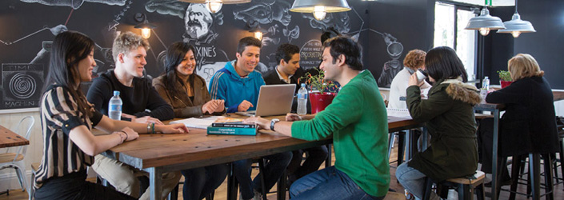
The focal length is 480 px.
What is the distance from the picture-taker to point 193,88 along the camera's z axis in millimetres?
3479

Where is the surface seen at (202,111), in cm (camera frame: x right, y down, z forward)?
(-53, 8, 317)

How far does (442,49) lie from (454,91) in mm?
339

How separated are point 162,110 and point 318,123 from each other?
3.80 ft

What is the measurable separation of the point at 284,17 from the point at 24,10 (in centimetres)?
351

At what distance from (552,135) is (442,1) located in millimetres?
4721

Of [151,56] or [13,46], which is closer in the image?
[13,46]

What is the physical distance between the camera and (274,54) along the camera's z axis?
6969 millimetres

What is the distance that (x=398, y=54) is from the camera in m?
8.10

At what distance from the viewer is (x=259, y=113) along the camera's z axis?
3.02m

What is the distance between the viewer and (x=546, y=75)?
7.84m

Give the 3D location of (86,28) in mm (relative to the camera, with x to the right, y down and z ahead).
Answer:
(-2098, -769, 5172)

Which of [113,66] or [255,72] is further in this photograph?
[113,66]

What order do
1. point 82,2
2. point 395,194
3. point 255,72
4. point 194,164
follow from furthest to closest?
point 82,2 > point 255,72 > point 395,194 > point 194,164

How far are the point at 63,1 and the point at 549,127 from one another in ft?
15.4

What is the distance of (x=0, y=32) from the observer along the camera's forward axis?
461 centimetres

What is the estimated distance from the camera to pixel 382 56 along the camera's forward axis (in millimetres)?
8312

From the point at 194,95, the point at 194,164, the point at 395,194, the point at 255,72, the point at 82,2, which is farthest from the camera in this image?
the point at 82,2

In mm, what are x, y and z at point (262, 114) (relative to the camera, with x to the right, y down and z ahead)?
(-126, 88, 3041)

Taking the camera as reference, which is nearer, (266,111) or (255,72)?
(266,111)

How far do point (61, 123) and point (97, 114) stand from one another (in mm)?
370

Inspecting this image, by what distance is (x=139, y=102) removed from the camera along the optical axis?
9.80 feet

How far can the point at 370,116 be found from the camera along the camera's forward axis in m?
2.23
